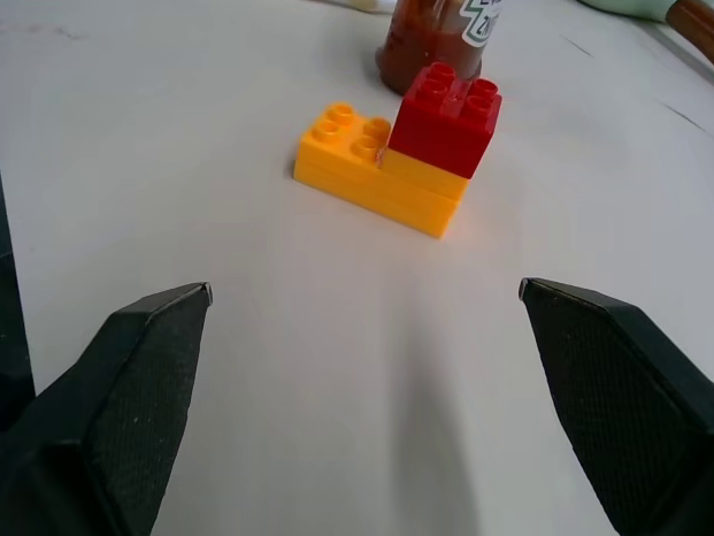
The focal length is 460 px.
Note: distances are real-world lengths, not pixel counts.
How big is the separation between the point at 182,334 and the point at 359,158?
0.117 metres

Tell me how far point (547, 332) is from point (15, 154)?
7.58 inches

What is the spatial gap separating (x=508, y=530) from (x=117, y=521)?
0.096 meters

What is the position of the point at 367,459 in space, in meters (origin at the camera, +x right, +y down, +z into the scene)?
(0.003, 0.052, 0.122)

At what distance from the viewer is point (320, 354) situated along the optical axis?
141 millimetres

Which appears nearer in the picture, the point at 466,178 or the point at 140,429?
the point at 140,429

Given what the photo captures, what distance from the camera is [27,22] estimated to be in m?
0.229

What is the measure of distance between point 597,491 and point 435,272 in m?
0.114

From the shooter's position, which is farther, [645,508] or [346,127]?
[346,127]

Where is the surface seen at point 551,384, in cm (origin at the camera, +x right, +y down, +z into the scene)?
(3.9, 2.3, 9.0)

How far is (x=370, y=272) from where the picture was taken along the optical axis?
173mm

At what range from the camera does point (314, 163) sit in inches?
7.22

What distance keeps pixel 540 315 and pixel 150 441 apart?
0.076m

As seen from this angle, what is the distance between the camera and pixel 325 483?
114mm

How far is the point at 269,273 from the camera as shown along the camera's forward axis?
0.162m

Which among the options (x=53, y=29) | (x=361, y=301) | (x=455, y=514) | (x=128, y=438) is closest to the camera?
(x=128, y=438)

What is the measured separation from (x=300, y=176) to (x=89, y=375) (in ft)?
0.461

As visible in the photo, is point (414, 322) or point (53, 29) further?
point (53, 29)

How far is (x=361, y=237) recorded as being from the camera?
0.609 ft

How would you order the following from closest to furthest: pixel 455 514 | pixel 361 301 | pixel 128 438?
pixel 128 438 → pixel 455 514 → pixel 361 301

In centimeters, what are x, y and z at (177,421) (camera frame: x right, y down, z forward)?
(-3.1, 2.7, 7.7)

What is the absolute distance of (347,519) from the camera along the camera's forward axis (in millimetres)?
110

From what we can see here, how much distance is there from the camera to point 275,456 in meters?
0.115
